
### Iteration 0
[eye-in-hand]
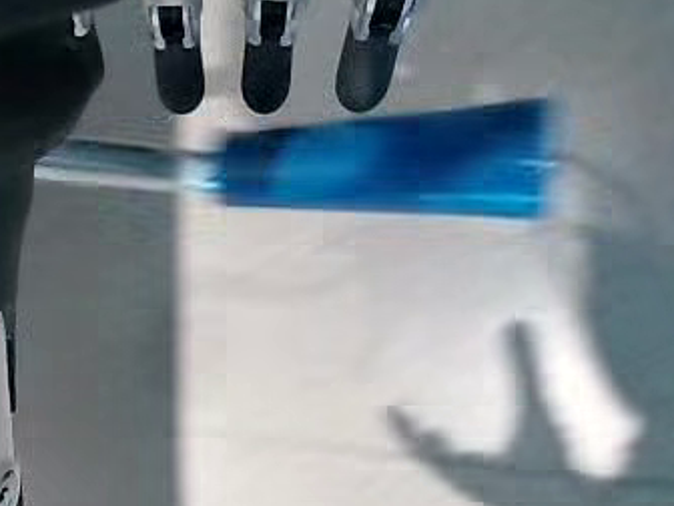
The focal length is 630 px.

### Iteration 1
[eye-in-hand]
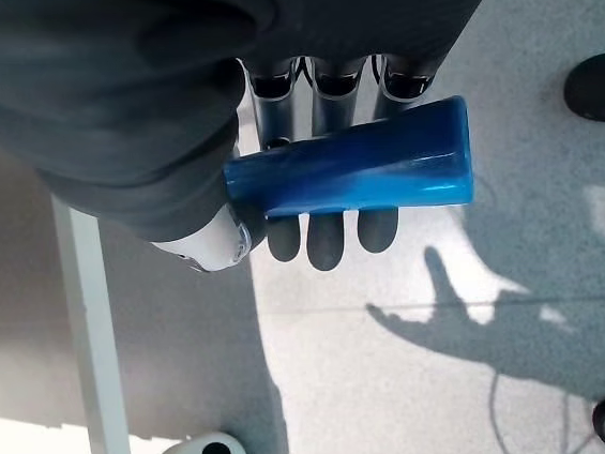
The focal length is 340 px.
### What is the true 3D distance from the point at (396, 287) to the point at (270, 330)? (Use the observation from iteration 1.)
207 millimetres

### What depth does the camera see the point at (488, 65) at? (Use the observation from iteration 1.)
423 millimetres

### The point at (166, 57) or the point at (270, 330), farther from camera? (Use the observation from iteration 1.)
the point at (270, 330)

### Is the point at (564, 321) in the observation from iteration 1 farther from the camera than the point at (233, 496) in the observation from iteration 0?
no

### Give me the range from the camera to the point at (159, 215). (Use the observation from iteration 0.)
527 millimetres

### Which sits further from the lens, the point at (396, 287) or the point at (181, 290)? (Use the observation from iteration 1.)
the point at (181, 290)

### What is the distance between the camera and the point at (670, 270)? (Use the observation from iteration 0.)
466 millimetres

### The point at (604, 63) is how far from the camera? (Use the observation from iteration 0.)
468 millimetres

